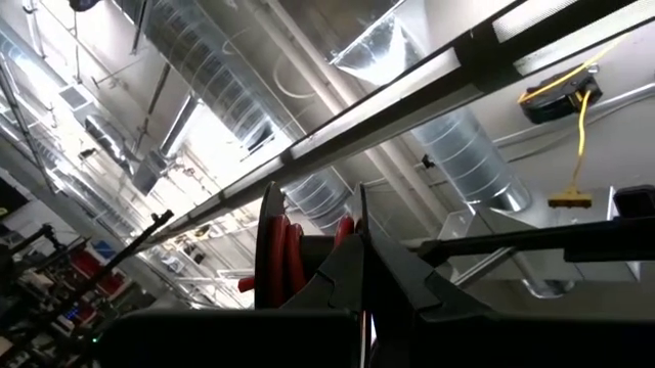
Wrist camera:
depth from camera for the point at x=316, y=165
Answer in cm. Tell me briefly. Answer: 192 centimeters, roughly.
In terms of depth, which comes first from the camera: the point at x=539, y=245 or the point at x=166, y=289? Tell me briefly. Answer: The point at x=539, y=245, it seems.
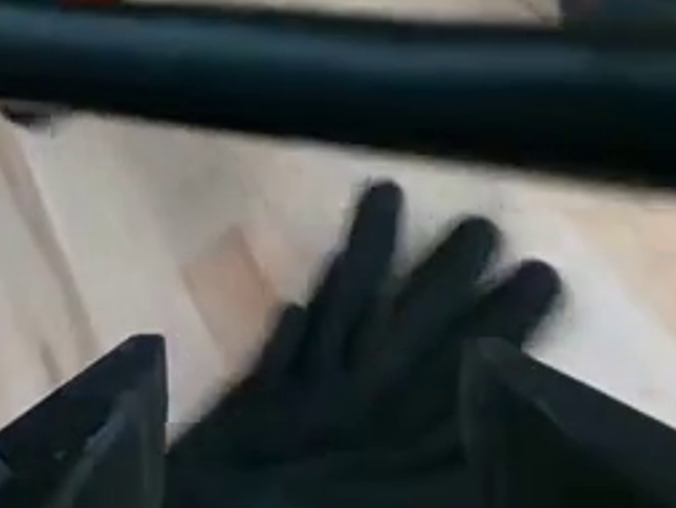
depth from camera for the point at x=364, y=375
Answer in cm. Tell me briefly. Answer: 29 centimeters, roughly.
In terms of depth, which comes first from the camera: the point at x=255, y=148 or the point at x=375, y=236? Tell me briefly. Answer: The point at x=375, y=236, it seems.
